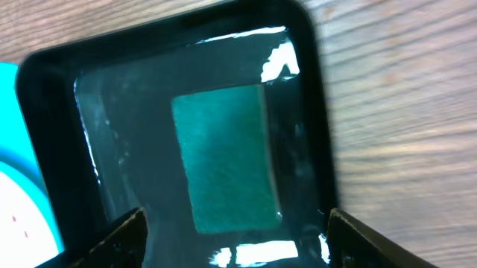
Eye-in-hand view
On which side, left or right, of the fingers is the green sponge at pixel x=219, y=115?
[A] right
[B] left
Answer: [B]
Going 0.1 meters along the direction the fingers point: short of the green sponge at pixel x=219, y=115 still?
[A] Yes
[B] No
Answer: [B]
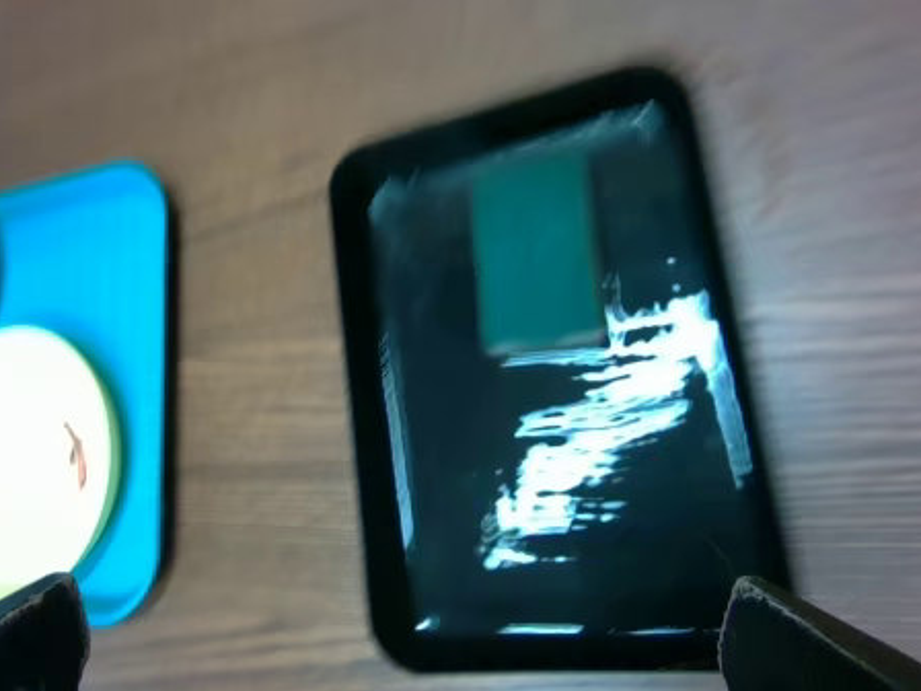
On which side, left or right, of the fingers is the green sponge at pixel x=533, y=214?
[A] right
[B] left
Answer: [A]
Going 0.12 meters along the direction the fingers point: short of the green sponge at pixel x=533, y=214 still?
[A] No
[B] Yes
Answer: [B]
